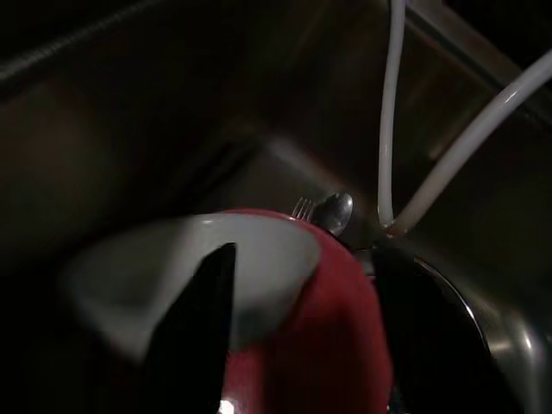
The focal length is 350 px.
| the fork near <302, 207> depth value | 15.7 inches |
| the spoon near <335, 210> distance from lens | 15.7 inches |
| camera-nearest of the point at <461, 86> and the point at <78, 72> | The point at <78, 72> |
| range the point at <289, 164> to the fork near <302, 207> | 2.1 inches |
| closest to lens, the point at <329, 166> or the point at <444, 15> | The point at <444, 15> |
| the point at <289, 164> z-depth | 16.0 inches |
